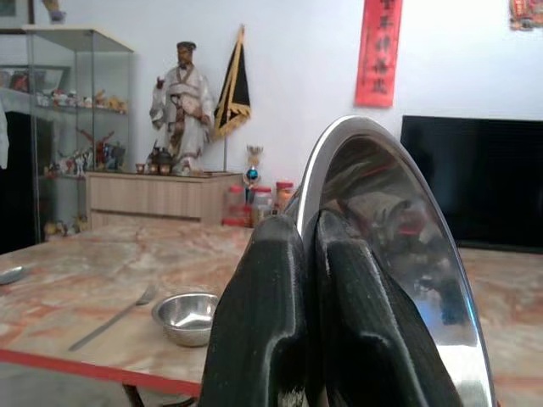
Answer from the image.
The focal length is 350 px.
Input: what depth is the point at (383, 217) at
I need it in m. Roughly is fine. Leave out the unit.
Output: 0.19
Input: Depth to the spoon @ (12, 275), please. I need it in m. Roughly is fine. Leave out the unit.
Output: 0.64
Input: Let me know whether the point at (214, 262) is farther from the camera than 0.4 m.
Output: yes
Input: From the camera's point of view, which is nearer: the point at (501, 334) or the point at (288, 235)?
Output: point at (288, 235)
